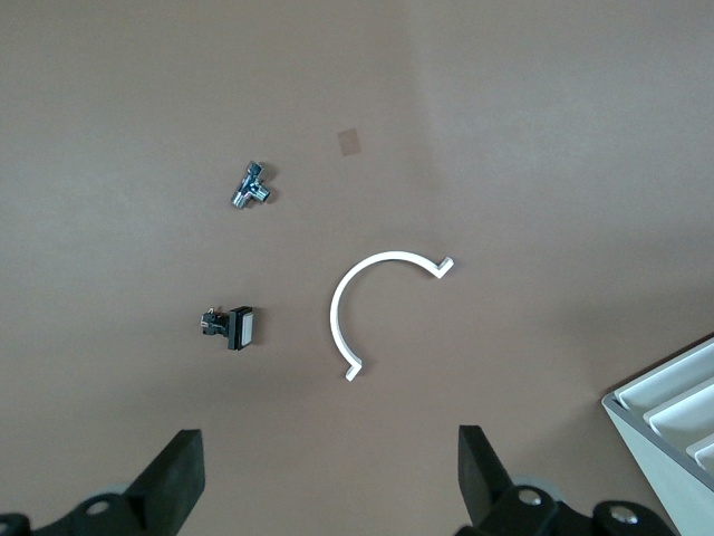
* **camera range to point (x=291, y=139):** 53.3 cm
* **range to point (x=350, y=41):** 51.6 cm
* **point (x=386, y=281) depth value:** 55.0 cm
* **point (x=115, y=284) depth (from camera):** 56.4 cm
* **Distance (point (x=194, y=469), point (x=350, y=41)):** 50.8 cm
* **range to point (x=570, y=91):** 51.4 cm
